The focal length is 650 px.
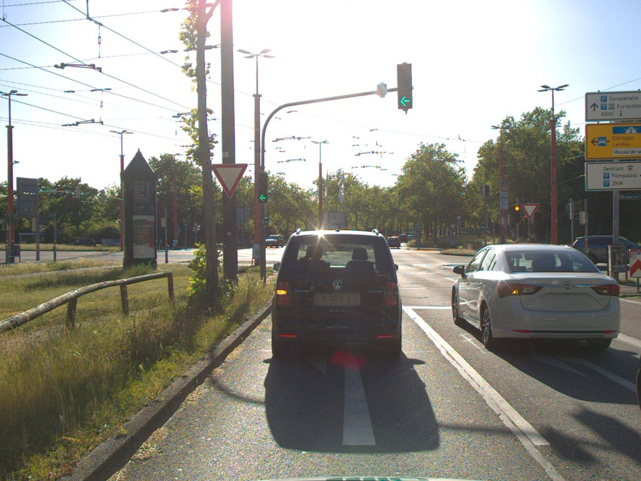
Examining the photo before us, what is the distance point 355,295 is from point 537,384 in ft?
7.77

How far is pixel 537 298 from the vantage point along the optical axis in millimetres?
8433

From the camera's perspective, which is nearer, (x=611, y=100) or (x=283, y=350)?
(x=283, y=350)

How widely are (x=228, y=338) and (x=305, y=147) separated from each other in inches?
947

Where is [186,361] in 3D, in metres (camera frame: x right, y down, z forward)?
(-1.52, 1.31, 7.42)

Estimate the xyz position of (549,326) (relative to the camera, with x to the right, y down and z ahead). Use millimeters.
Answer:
(2972, 1069, 8308)

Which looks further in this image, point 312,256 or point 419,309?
point 419,309

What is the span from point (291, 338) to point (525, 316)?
10.1 ft

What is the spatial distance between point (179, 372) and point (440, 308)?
29.2 ft

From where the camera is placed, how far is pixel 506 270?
9.00 m

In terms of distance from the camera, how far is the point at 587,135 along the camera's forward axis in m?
22.1

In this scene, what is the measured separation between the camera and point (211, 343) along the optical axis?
28.0ft

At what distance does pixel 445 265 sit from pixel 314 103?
21403 millimetres

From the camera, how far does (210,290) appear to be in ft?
40.9

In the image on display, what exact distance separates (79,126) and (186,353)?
55.2ft

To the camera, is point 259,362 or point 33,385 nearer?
point 33,385

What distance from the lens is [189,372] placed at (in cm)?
673

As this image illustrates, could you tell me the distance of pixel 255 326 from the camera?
10.9 m

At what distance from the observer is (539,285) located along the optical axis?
841 cm

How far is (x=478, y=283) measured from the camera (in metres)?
10.1

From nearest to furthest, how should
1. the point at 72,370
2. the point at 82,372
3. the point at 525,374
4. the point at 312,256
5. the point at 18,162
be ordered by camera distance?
the point at 72,370, the point at 82,372, the point at 525,374, the point at 312,256, the point at 18,162

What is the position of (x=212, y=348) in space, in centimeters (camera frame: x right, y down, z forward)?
(-136, 130, 826)

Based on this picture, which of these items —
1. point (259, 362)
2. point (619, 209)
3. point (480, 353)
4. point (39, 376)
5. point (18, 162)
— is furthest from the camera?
point (619, 209)
